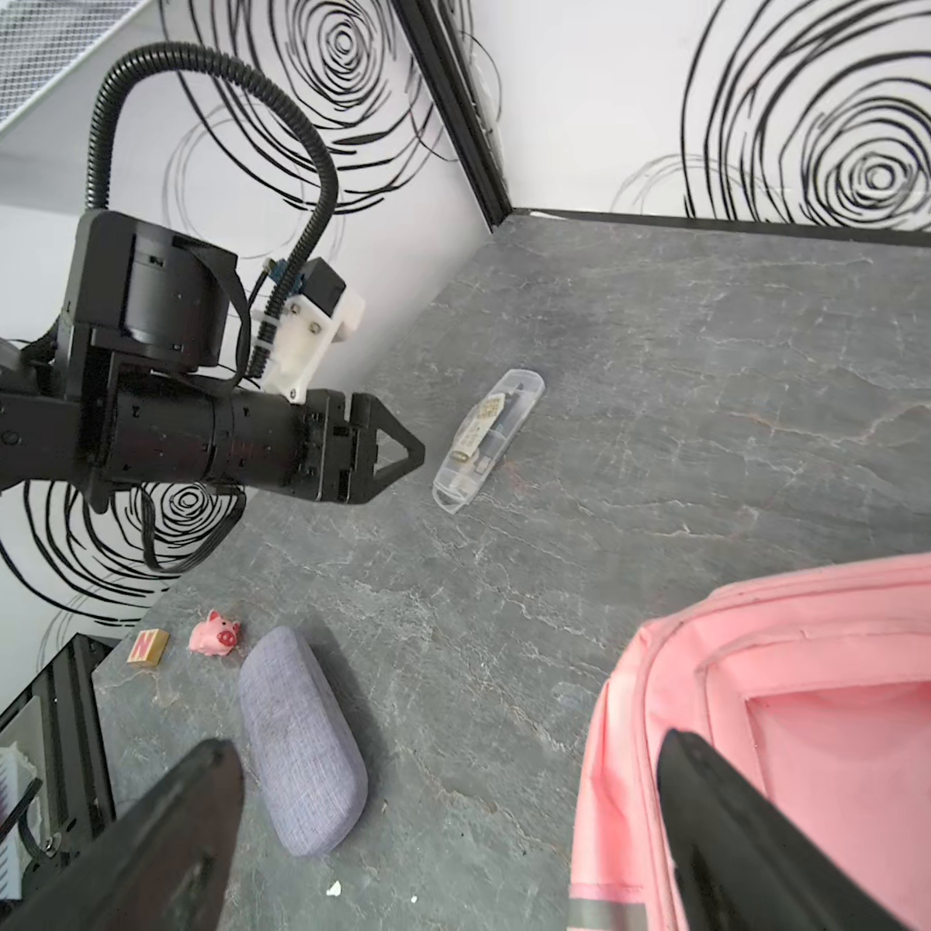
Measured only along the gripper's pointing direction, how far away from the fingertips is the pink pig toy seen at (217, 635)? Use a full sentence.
In the pointing direction, the distance still to close between the jaws and the pink pig toy seen at (217, 635) is 0.283 metres.
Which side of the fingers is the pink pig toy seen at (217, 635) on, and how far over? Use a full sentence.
The lateral move that lines the hand up with the pink pig toy seen at (217, 635) is 0.196 metres left.
